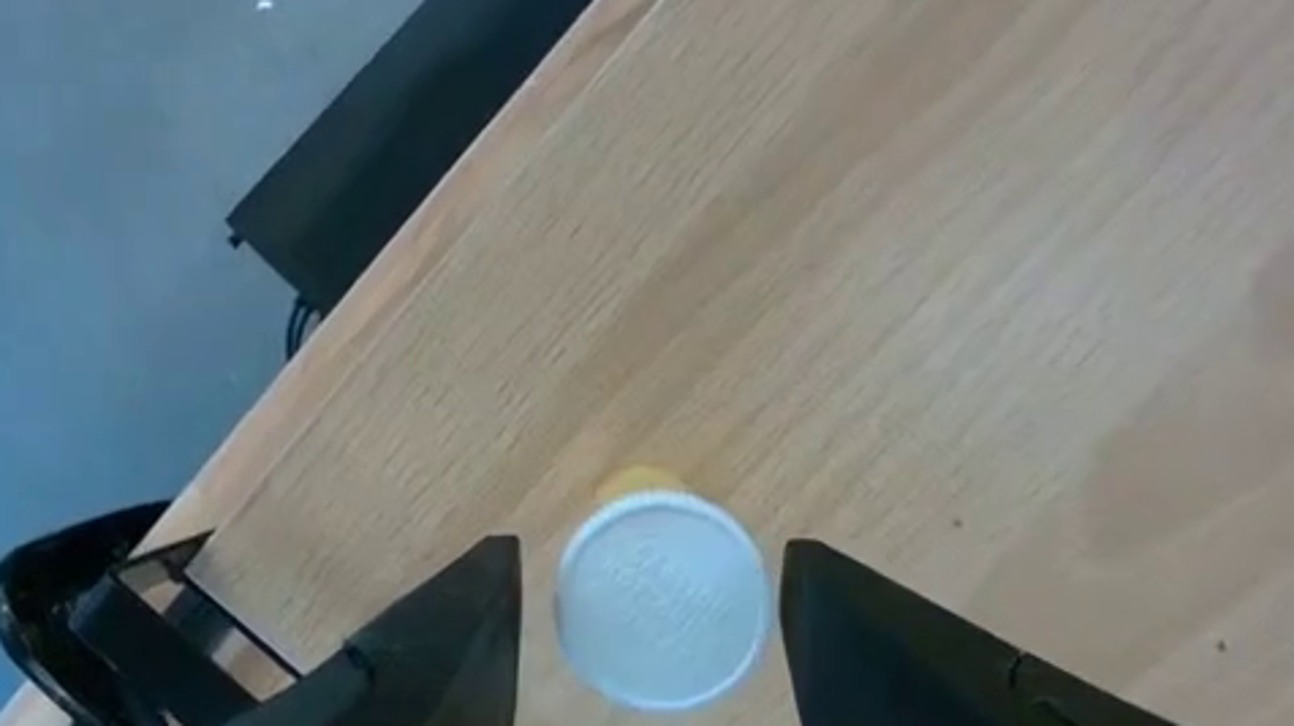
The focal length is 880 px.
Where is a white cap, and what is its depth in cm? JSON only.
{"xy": [659, 599], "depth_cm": 10.5}
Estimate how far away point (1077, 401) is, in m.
0.16
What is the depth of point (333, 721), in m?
0.06
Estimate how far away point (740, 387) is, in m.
0.16
